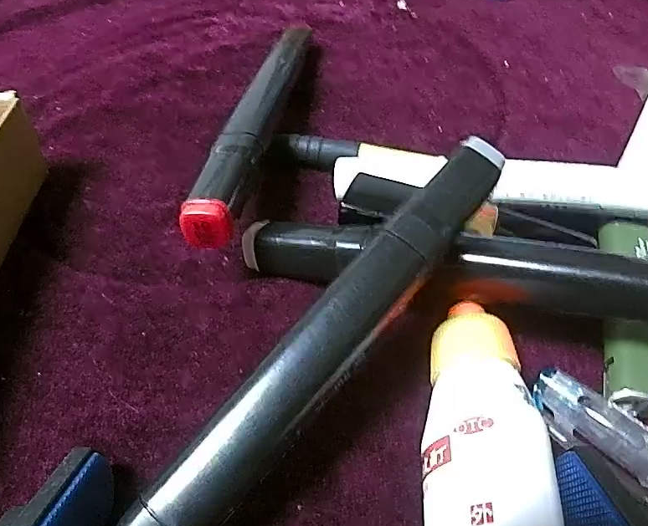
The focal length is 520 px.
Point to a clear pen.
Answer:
(628,445)

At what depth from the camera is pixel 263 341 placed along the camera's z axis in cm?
13.1

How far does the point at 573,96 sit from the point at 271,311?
172 millimetres

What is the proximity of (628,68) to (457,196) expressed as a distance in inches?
8.29

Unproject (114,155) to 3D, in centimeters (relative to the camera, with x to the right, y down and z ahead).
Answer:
(-8.0, -4.2, 18.4)

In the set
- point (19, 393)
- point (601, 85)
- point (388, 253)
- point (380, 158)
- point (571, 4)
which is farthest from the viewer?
point (571, 4)

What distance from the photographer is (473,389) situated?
0.10 metres

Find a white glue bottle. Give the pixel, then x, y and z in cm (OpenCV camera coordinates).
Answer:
(486,478), at (2.8, 3.7, 8.1)

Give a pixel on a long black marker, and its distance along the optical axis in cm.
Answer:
[293, 370], 9.1 cm

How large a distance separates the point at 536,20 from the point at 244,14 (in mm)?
168

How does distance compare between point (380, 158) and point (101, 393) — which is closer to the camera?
point (101, 393)

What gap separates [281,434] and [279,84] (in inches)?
4.81

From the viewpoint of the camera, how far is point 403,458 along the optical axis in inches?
4.27

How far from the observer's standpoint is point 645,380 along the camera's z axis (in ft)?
0.34

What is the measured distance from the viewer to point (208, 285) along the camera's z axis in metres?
0.14

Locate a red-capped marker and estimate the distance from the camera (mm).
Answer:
[243,144], 138 mm

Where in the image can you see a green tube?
[636,344]

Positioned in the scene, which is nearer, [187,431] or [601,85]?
[187,431]

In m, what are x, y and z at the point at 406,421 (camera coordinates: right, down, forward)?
(0.019, 0.036, 0.113)

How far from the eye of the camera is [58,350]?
0.13 metres

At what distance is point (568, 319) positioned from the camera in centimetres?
12.3

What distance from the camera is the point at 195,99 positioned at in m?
0.21
